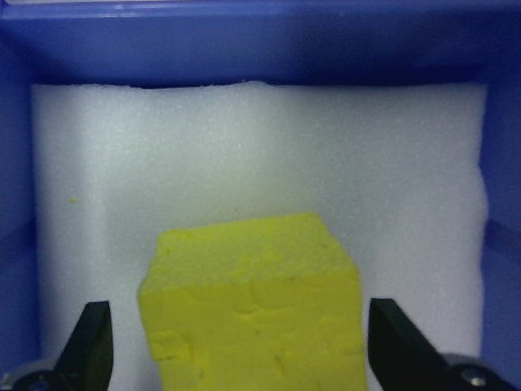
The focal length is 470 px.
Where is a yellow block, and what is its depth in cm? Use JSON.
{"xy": [251, 303], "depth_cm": 12.5}
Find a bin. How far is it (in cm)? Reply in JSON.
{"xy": [396, 5], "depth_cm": 14.0}
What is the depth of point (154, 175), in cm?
18.0
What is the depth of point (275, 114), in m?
0.177
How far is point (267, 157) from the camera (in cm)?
17.8
